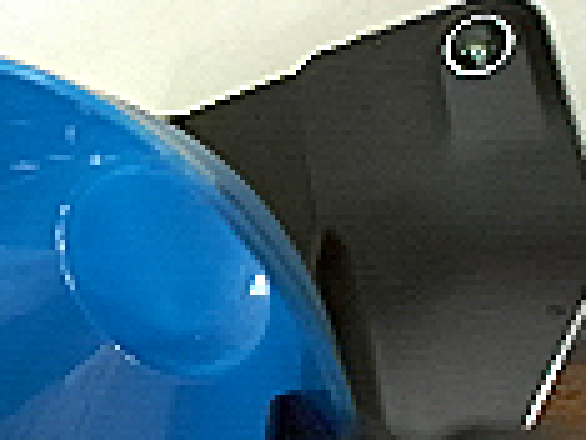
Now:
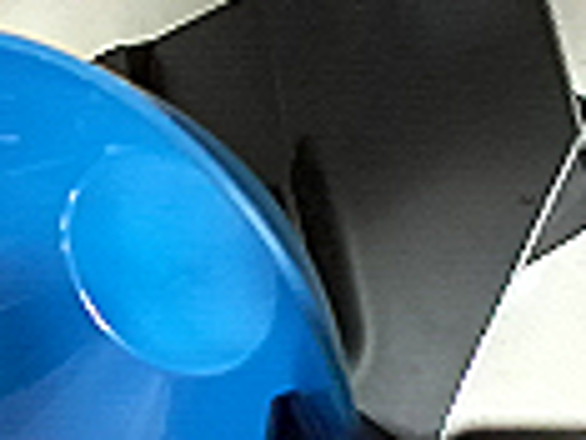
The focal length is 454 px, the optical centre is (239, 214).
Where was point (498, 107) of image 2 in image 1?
[527, 216]
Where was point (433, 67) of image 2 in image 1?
[462, 170]
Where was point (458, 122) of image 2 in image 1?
[486, 226]
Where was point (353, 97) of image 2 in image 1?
[381, 192]
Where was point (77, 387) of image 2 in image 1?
out of view
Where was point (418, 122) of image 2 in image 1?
[445, 222]
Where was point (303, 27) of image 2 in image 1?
[334, 120]
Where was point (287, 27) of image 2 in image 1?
[320, 118]
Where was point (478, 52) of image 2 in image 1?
[507, 160]
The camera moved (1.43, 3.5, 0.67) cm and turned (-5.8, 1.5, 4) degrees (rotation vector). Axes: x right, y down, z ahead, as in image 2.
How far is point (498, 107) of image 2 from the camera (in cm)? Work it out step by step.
In image 1: (527, 216)
Lens distortion: small
With the camera's turn undone = (527, 216) rotated by (5.8, -1.5, -4) degrees = (510, 151)
Shift in y = 151 - 107 = 44 px
Pixels from centre = 151 - 214 = -63 px
Depth = (focal length * move down - pixels from centre * move ahead) / shift = (454 * 3.5 - (-63) * 0.67) / 44 = (1589 - (-42.21)) / 44 = 1631.21 / 44 = 37.1 cm
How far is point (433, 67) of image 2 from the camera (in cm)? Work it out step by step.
In image 1: (462, 170)
Lens distortion: small
With the camera's turn undone = (462, 170) rotated by (5.8, -1.5, -4) degrees = (446, 109)
Shift in y = 109 - 67 = 42 px
Pixels from centre = 109 - 214 = -105 px
Depth = (focal length * move down - pixels from centre * move ahead) / shift = (454 * 3.5 - (-105) * 0.67) / 42 = (1589 - (-70.35)) / 42 = 1659.35 / 42 = 39.5 cm
